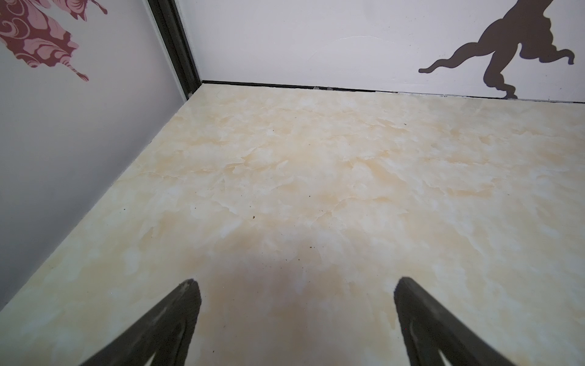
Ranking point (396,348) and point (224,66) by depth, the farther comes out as point (224,66).
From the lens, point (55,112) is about 24.0 centimetres away.
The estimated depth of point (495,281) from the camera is 16.6 centimetres.
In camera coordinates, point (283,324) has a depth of 14.8 centimetres.
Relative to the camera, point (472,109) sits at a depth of 34.3 centimetres.
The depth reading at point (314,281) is 16.7 centimetres.
